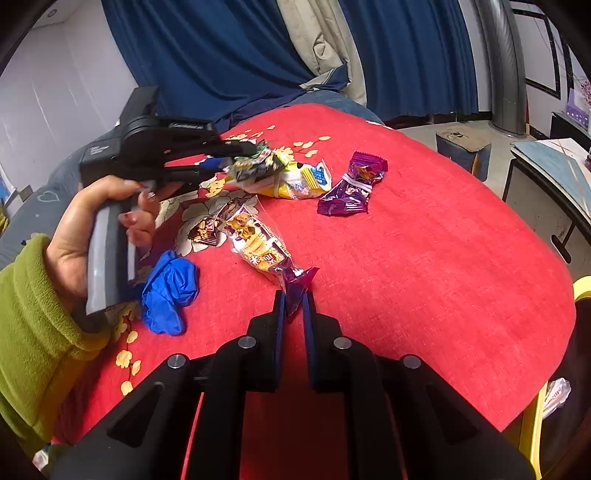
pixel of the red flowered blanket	425,259
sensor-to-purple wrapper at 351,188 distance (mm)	192
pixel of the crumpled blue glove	168,288
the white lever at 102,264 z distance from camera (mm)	No white lever in view.
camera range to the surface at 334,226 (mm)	184
